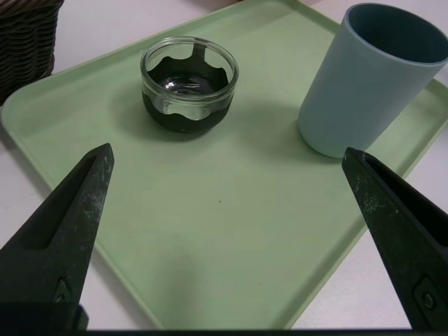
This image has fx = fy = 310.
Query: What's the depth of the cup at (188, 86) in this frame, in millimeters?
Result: 277 millimeters
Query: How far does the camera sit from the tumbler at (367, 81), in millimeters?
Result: 200 millimeters
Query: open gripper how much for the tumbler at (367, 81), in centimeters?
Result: 6.5 centimeters
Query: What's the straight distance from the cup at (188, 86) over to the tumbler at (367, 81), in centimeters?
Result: 14.3 centimeters
